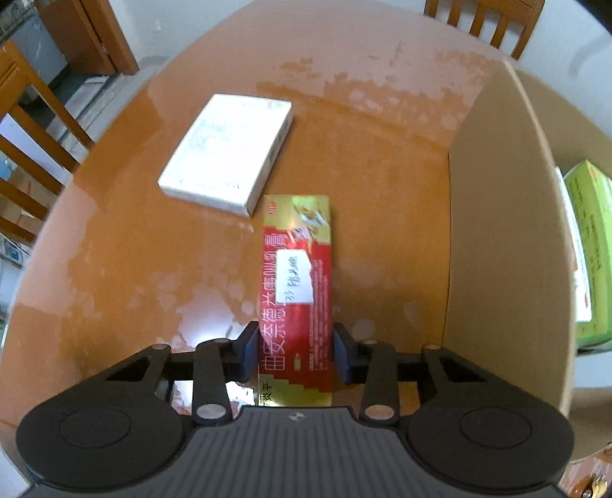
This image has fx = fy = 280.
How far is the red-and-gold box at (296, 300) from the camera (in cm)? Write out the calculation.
Real span ≈ 3.3 cm
Edges: (260, 300), (330, 300)
Span in the image = 330 - 260 = 70 px
Distance from the camera = focal length * real span / span in the image = 280 * 3.3 / 70 = 13.2 cm
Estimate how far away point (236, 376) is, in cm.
9.2
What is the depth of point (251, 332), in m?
0.120
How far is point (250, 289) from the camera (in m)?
0.176
